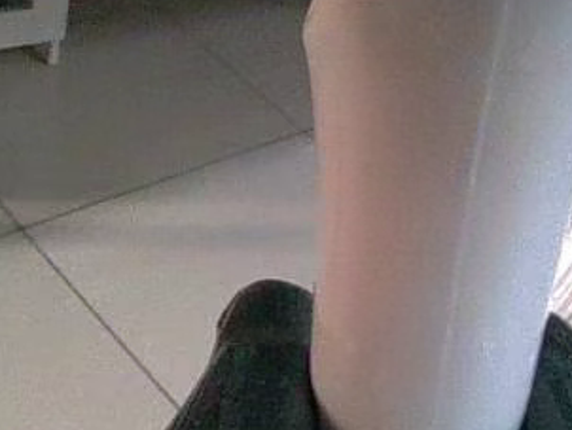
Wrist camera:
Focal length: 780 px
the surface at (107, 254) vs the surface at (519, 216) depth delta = 33.3 inches.
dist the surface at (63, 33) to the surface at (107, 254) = 14.1 inches.
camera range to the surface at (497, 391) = 2.4 inches.
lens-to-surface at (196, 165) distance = 41.3 inches.
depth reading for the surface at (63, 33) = 42.6 inches.
